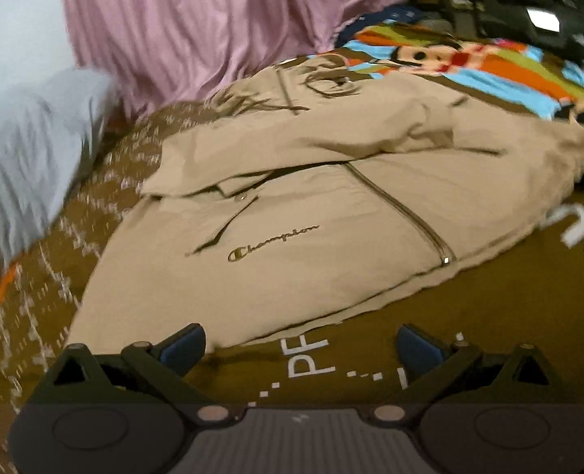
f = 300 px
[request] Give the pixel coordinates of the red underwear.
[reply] No red underwear in view.
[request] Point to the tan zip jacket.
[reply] (298, 216)
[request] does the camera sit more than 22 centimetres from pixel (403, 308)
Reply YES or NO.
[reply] NO.
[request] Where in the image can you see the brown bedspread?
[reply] (501, 305)
